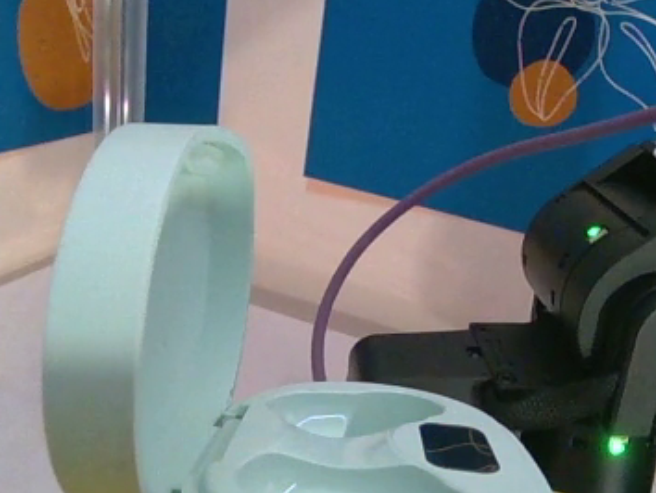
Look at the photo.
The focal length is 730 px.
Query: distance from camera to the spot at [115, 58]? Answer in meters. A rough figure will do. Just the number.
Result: 0.82
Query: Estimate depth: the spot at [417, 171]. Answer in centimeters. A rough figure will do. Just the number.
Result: 74
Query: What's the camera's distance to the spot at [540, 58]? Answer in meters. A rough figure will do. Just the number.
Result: 0.66
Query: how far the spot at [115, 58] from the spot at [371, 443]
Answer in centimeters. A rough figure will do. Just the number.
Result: 81
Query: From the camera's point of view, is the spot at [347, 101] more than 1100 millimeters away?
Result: nope
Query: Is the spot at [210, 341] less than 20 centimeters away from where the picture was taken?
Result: yep
